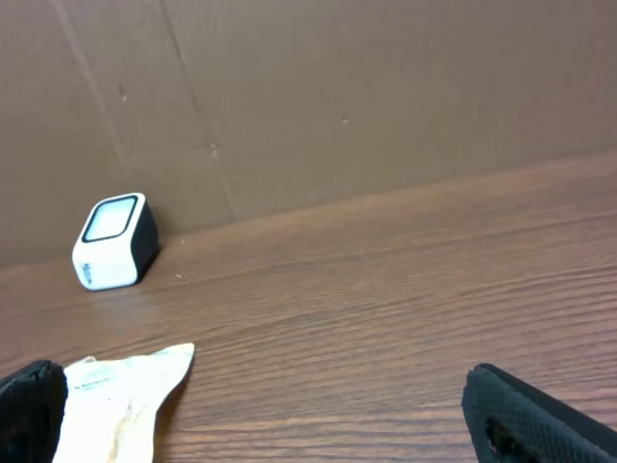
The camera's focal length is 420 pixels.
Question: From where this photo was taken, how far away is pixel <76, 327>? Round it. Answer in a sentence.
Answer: In this image, the depth of pixel <76, 327> is roughly 47 centimetres.

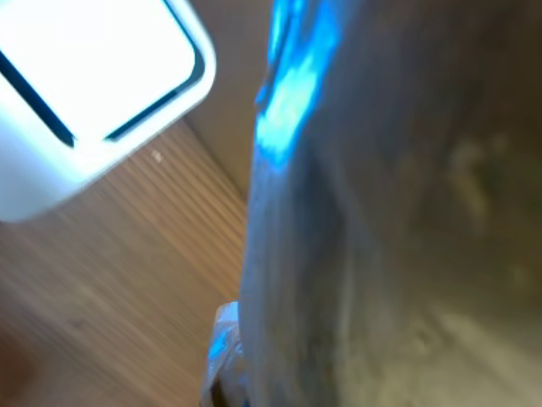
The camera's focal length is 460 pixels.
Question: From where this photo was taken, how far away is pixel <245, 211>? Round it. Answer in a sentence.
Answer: In this image, the depth of pixel <245, 211> is roughly 37 centimetres.

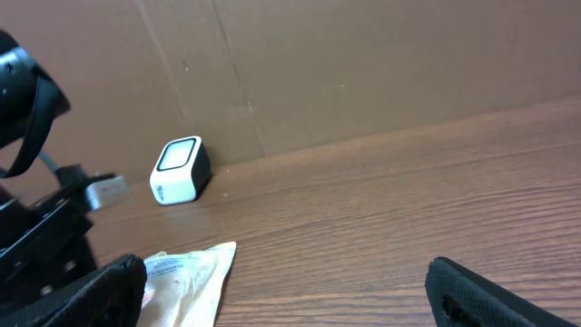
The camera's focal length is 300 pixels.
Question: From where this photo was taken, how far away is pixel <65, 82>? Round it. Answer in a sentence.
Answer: In this image, the depth of pixel <65, 82> is roughly 65 centimetres.

